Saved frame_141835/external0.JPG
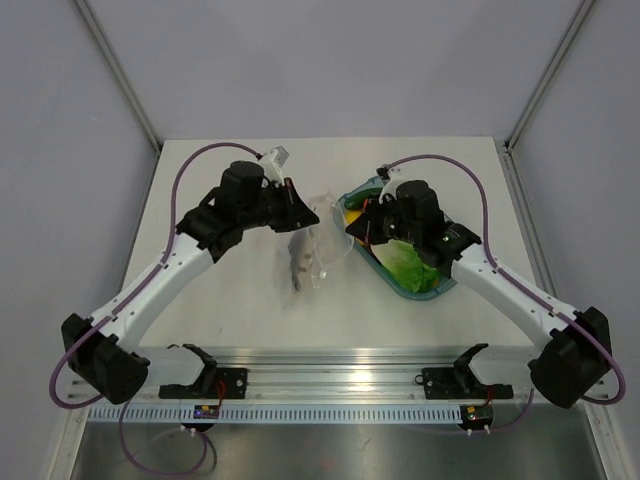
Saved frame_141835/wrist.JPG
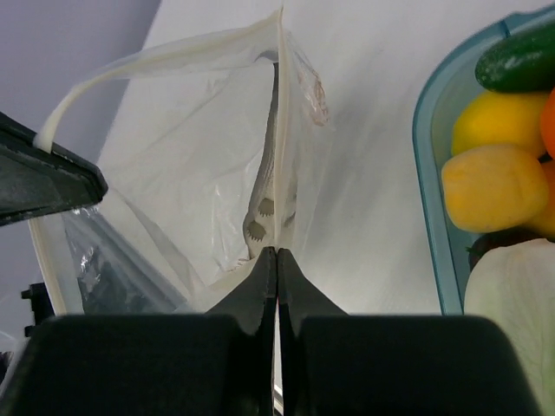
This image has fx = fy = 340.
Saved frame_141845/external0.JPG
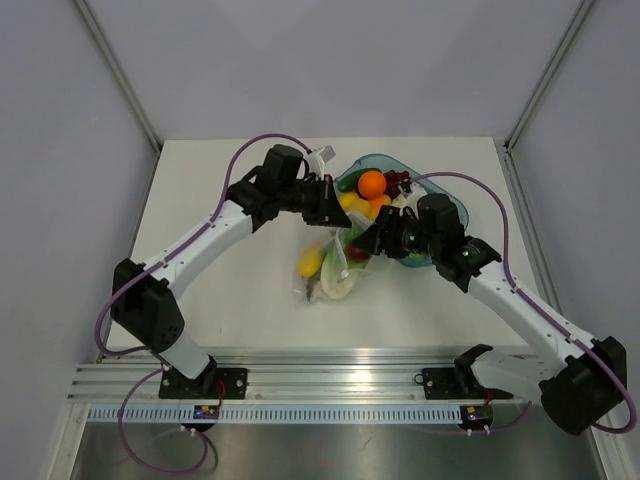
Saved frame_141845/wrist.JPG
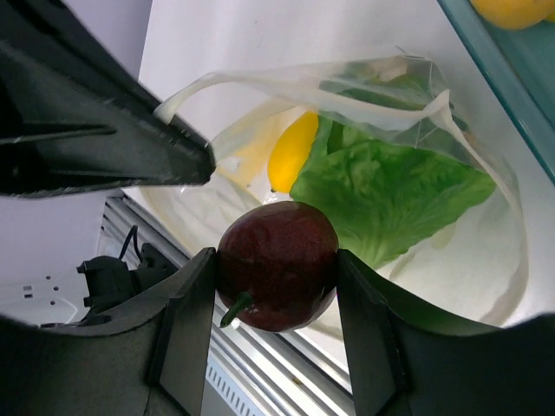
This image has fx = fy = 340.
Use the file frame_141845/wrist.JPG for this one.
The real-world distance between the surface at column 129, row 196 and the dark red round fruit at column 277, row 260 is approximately 25 inches.
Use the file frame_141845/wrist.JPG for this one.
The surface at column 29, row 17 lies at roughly 4 inches from the camera.
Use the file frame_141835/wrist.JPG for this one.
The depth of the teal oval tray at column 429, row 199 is 10 inches.
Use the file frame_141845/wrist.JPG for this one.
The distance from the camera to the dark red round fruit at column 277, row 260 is 5 inches.
